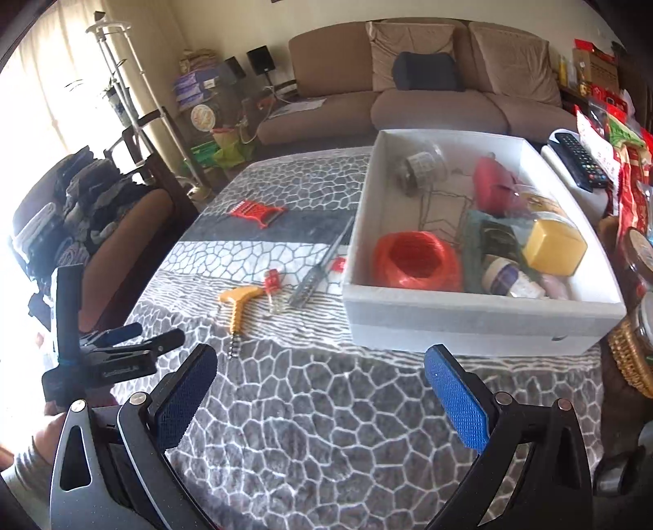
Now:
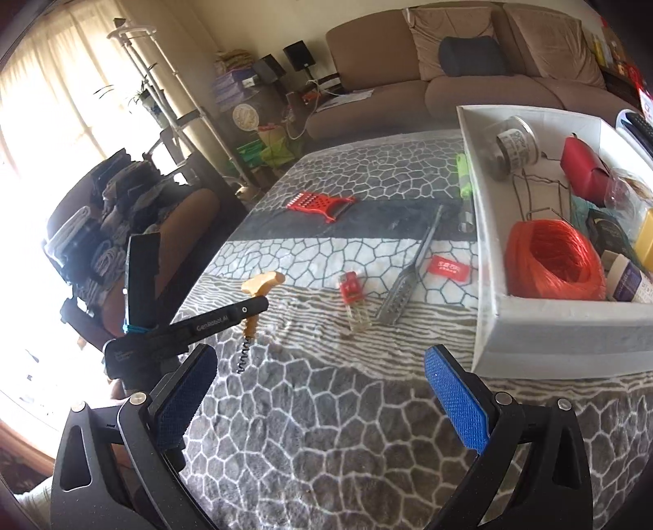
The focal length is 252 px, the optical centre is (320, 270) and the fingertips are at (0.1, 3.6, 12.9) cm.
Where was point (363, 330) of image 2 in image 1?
[278, 312]
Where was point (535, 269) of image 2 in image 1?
[389, 267]
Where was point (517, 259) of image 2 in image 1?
[378, 260]
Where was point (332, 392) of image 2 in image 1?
[255, 358]
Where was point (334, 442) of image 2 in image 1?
[257, 395]
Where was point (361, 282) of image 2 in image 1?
[280, 277]
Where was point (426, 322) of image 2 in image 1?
[325, 307]
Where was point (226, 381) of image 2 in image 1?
[179, 355]
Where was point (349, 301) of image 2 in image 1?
[270, 291]
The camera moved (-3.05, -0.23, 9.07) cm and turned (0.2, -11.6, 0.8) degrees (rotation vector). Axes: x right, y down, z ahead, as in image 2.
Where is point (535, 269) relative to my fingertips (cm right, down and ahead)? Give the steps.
In image 1: (389, 267)
Lens distortion: too large to triangulate
Depth by eye ≈ 11.7 cm
Right of the camera ≈ 13.6 cm
Down from the camera ≈ -0.1 cm
Offset = (right, down, depth) - fingertips = (13.6, -0.1, 11.7) - (0.1, 3.6, 12.9) = (13.5, -3.7, -1.2) cm
Would the fingertips close on that exact spot? no
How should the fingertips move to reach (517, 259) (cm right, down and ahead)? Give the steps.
In image 1: (378, 260)
Lens distortion: too large to triangulate
Depth by eye ≈ 13.1 cm
Right of the camera ≈ 13.2 cm
Down from the camera ≈ -0.7 cm
Offset = (right, down, depth) - fingertips = (13.2, -0.7, 13.1) - (0.1, 3.6, 12.9) = (13.1, -4.3, 0.2) cm
Would the fingertips close on that exact spot? no
